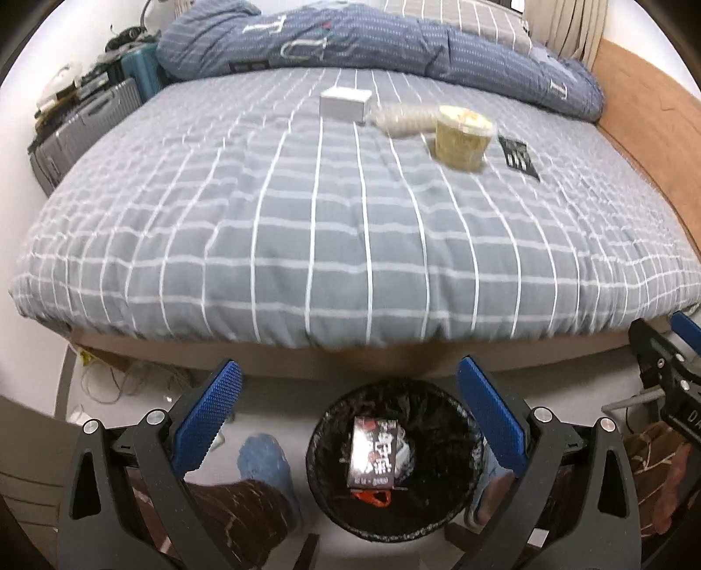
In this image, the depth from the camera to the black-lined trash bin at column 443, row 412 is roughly 0.42 m.
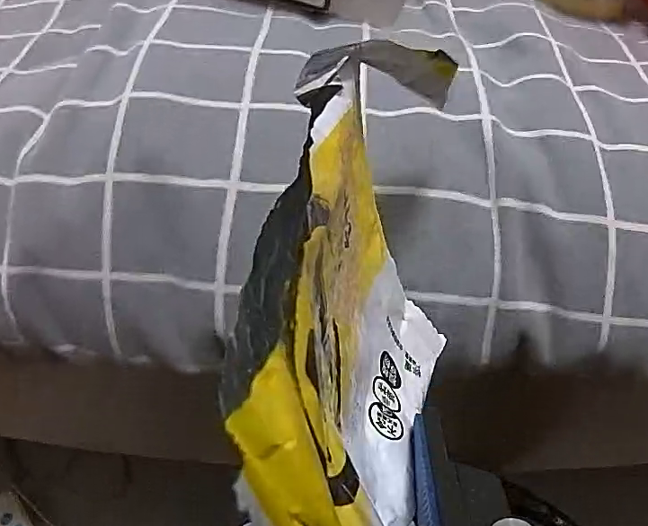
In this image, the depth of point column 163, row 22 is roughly 0.24 m.
